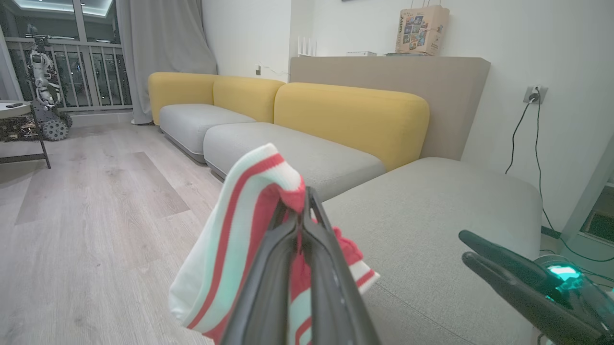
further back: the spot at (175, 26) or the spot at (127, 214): the spot at (175, 26)
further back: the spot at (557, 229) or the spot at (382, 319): the spot at (557, 229)
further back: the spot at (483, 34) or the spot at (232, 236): the spot at (483, 34)
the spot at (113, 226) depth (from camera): 1073mm
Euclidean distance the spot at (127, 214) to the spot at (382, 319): 1272mm
